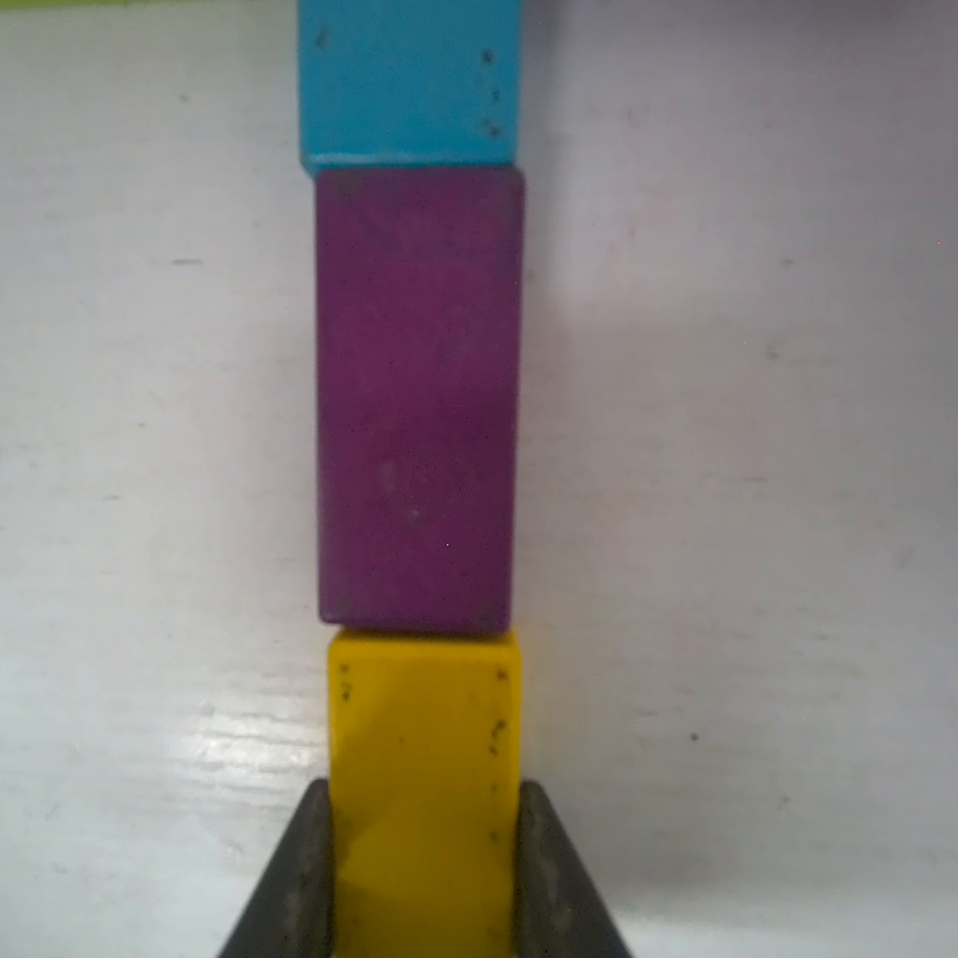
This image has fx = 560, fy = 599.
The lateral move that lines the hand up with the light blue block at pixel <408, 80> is 2 mm left.
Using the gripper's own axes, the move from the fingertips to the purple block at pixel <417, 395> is 1 mm left, 65 mm up and 11 mm forward.
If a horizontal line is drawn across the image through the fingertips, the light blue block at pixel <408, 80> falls above it.
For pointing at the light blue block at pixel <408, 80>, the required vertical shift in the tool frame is up.
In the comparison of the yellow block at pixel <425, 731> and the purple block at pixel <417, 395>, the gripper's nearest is the yellow block.
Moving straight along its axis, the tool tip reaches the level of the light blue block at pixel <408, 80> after 24 mm.
